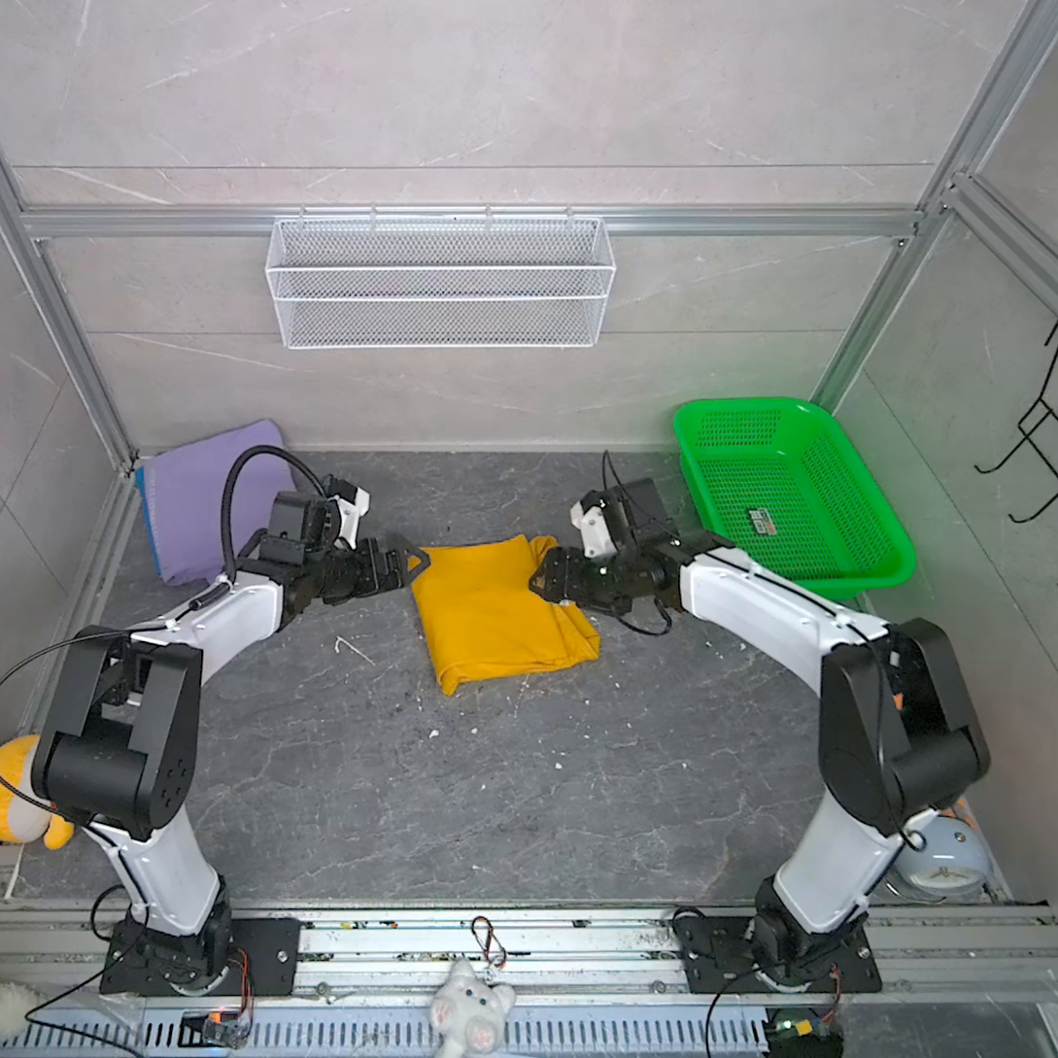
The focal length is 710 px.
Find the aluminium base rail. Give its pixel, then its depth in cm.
(345, 956), 76.2 cm
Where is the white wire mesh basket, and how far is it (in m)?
(326, 290), 0.900 m
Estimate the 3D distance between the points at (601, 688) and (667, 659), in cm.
10.8
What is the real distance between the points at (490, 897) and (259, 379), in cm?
81.3
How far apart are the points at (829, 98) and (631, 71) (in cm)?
24.8
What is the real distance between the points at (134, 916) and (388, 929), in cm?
28.7
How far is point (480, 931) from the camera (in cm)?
77.6
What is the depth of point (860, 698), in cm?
47.7
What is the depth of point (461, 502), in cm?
116.8
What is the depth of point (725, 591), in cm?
62.2
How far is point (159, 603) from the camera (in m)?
1.04
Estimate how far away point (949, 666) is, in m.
0.50
